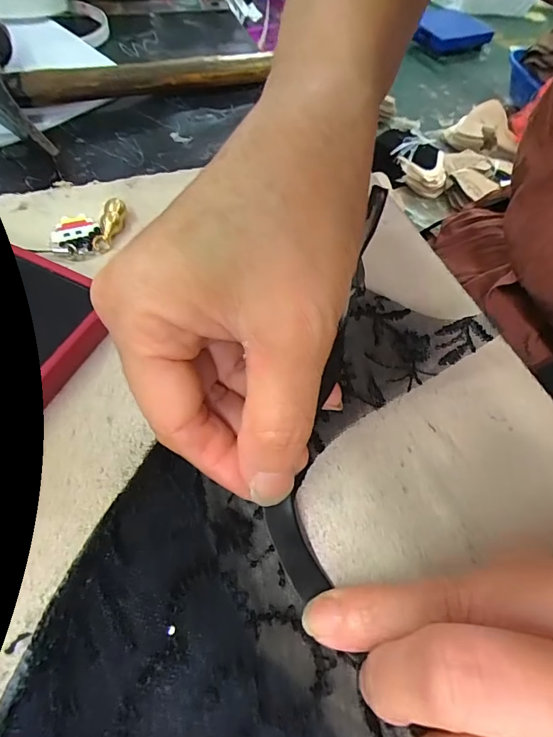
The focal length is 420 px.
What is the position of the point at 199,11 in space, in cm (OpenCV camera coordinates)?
(-7.7, -35.4, 41.6)

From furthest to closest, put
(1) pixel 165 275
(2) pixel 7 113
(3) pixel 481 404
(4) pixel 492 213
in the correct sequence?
(4) pixel 492 213 > (2) pixel 7 113 > (3) pixel 481 404 > (1) pixel 165 275

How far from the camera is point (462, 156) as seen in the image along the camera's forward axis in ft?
5.110

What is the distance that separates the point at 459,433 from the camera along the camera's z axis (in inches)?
6.64

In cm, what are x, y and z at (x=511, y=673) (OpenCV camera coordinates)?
(4.5, 5.8, 8.0)

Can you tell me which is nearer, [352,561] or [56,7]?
[352,561]

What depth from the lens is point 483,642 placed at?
8.6 cm

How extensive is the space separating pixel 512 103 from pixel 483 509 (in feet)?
8.851

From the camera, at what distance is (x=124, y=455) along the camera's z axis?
5.94 inches

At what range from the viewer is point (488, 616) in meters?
0.102

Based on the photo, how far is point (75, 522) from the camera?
5.44 inches

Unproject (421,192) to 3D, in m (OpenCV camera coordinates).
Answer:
(0.532, -0.647, 1.539)

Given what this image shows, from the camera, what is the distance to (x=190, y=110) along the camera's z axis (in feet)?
1.020

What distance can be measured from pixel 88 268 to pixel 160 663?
0.530ft

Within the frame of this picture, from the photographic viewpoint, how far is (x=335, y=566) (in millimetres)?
138

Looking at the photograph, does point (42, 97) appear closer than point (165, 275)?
No

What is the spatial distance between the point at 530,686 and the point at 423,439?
93mm

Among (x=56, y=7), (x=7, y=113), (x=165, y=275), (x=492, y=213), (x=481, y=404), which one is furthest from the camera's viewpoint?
(x=56, y=7)

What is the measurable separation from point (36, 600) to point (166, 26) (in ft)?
1.552

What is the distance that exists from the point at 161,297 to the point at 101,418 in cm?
7.2

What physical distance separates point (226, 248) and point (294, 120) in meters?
0.038

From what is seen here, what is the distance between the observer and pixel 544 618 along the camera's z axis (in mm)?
98
